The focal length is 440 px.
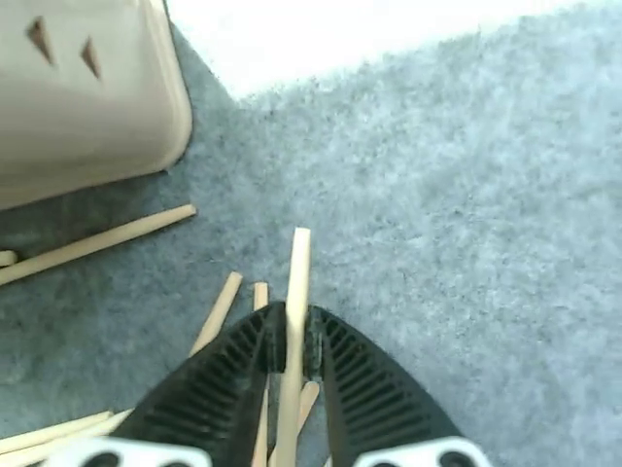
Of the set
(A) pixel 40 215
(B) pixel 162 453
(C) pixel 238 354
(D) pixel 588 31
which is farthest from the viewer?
(A) pixel 40 215

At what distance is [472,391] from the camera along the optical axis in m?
0.15

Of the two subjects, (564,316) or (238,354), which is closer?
(238,354)

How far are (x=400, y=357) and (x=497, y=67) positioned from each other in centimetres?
10.0

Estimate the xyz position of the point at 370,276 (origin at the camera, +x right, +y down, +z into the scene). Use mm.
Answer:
(17, 15, 151)

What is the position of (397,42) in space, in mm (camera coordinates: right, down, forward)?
(23, -60, 138)

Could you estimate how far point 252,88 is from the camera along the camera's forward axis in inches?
5.75

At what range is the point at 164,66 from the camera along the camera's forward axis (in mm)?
141

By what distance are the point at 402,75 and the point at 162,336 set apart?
125mm

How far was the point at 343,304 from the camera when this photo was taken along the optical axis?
0.15 metres

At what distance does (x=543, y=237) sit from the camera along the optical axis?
0.466 feet

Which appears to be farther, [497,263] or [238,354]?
[497,263]

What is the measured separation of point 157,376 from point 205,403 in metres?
0.09

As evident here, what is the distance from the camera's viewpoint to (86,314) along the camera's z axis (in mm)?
166

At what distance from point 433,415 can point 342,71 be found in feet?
0.34

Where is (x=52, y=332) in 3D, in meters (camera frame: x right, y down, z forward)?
(-0.103, 0.038, 0.169)

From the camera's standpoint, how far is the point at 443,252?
147 mm

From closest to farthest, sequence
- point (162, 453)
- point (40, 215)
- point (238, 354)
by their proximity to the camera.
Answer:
point (162, 453)
point (238, 354)
point (40, 215)

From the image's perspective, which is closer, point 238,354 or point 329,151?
point 238,354

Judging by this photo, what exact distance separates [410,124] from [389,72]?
0.02m

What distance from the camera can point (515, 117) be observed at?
0.450 feet

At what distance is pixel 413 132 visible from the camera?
0.465 feet

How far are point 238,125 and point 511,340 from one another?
117 millimetres
